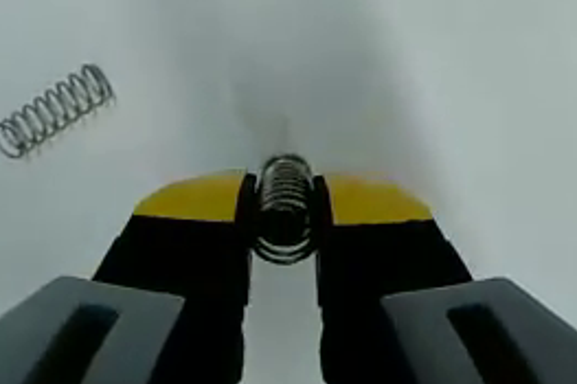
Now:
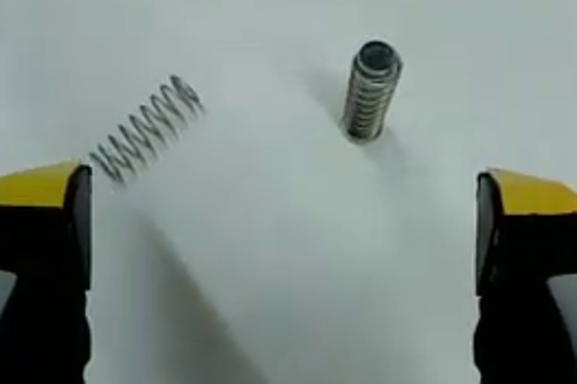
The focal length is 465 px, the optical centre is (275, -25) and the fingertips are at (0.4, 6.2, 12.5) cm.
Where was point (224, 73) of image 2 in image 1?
[145, 60]
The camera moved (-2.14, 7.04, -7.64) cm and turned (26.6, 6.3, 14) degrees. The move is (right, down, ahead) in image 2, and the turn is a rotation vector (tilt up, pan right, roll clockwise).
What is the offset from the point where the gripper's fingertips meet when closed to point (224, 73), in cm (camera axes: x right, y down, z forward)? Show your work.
Same point in image 1: (145, 60)
Lens distortion: small
With the camera's turn undone = (145, 60) rotated by (-26.6, -6.3, -14) degrees = (110, 383)
Disparity in y = 383 - 73 = 310 px
Pixels from centre = 383 - (-25) = 408 px
Depth = (focal length · move down - pixels from centre · move ahead) / disparity = (465 · 7.04 - 408 · (-7.64)) / 310 = (3273.6 - (-3117.12)) / 310 = 6390.72 / 310 = 20.6 cm
Right of the camera = (x - centre x) · depth / focal length = (224 - 275) · 20.6 / 465 = -2.3 cm
Down from the camera = (y - centre y) · depth / focal length = (73 - (-25)) · 20.6 / 465 = 4.3 cm
Offset = (right, down, depth) - fingertips = (-2.3, 4.3, 20.6) - (0.4, 6.2, 12.5) = (-2.7, -1.9, 8.1) cm
If I closed now, would that point be between the fingertips? no
